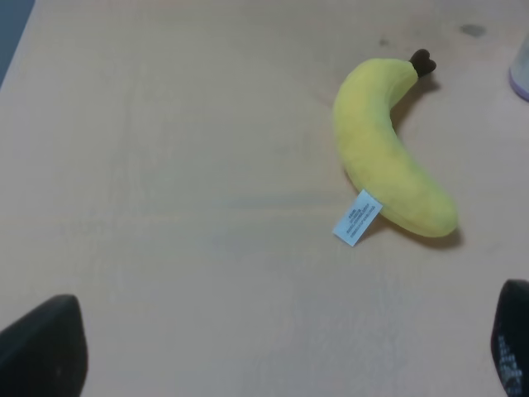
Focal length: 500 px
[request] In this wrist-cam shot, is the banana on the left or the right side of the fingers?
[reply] right
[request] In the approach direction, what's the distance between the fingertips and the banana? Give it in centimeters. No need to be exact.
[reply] 25 cm
